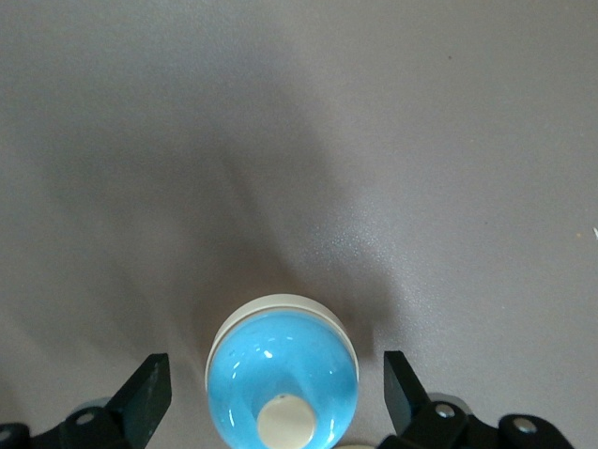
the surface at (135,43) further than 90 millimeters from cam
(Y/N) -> Y.
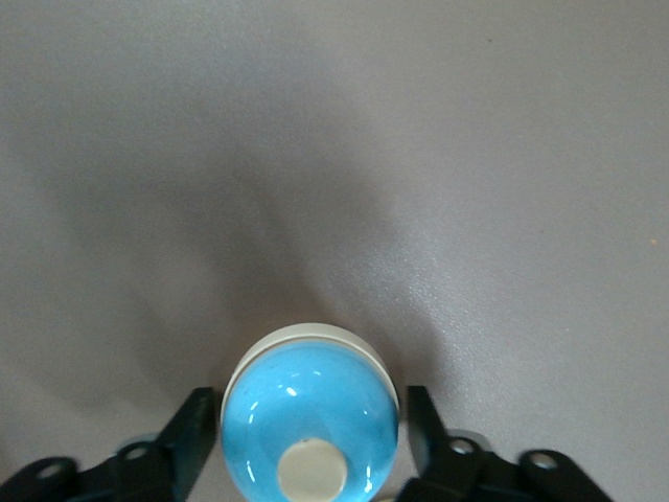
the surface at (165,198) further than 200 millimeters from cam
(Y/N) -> N.
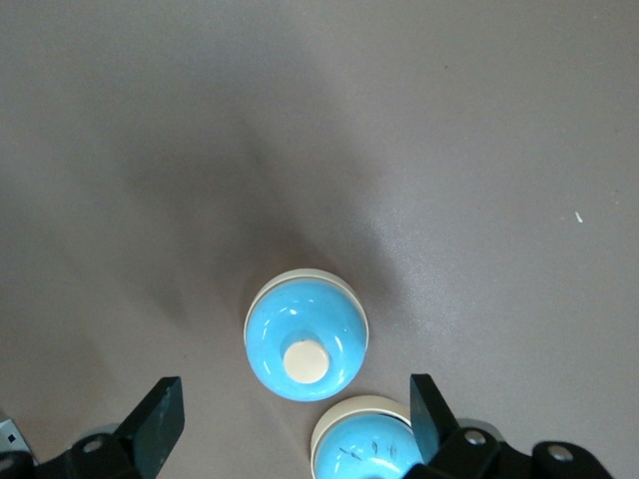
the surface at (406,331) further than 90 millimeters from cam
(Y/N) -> Y.
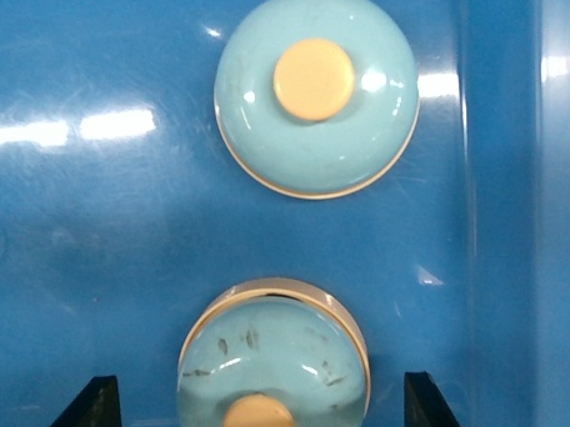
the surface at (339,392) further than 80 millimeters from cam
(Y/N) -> Y.
